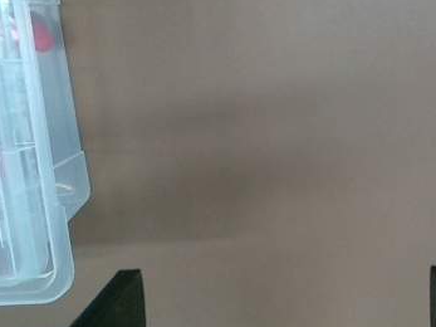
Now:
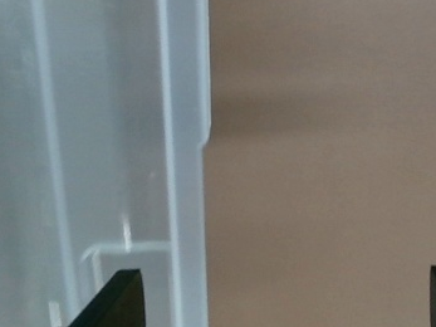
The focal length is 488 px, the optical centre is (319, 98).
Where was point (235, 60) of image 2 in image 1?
out of view
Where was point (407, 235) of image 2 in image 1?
[377, 102]
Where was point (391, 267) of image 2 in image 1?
[370, 126]
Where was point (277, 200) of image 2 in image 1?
[288, 83]
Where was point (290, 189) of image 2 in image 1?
[296, 74]
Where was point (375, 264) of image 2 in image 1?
[358, 125]
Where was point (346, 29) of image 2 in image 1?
out of view
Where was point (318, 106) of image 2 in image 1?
[307, 17]
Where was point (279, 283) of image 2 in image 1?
[296, 143]
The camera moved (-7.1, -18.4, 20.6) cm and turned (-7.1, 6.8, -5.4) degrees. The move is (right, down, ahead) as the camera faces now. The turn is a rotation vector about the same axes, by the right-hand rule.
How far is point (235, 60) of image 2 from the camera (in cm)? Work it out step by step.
In image 1: out of view, so can't triangulate
Depth ≈ 36.0 cm
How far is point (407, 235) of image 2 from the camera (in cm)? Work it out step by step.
In image 1: (377, 102)
Lens distortion: small
With the camera's turn undone = (377, 102) rotated by (7.1, -6.8, 5.4) degrees = (321, 44)
Parallax in y = 44 − 235 = -191 px
Pixels from centre = 44 − 98 = -54 px
Depth = (focal length × move down − pixels from centre × move ahead) ÷ parallax = (488 × (-18.4) − (-54) × 20.6) ÷ (-191) = (-8979.2 − (-1112.4)) ÷ (-191) = -7866.8 ÷ (-191) = 41.2 cm
